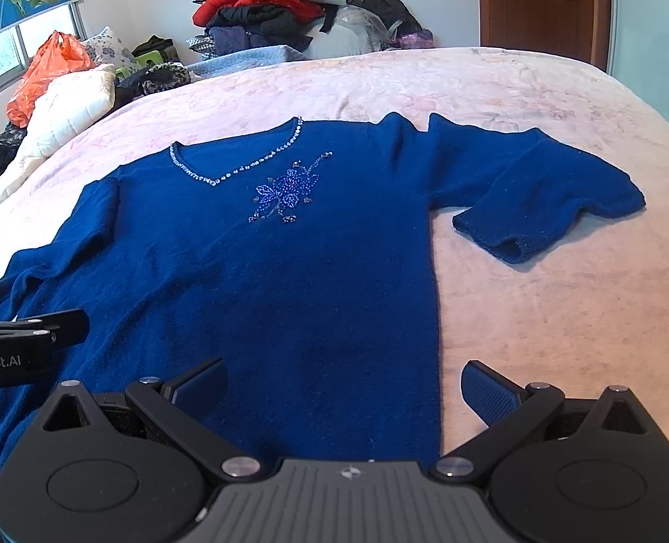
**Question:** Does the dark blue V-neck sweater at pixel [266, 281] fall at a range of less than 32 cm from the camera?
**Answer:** Yes

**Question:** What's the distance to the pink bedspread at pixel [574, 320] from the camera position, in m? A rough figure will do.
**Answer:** 0.18 m

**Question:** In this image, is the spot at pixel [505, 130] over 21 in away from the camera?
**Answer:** No

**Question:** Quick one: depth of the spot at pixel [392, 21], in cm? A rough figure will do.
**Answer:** 173 cm

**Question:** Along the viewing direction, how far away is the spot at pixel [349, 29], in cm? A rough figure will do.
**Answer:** 165 cm

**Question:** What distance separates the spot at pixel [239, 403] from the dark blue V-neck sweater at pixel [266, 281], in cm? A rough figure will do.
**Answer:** 9 cm

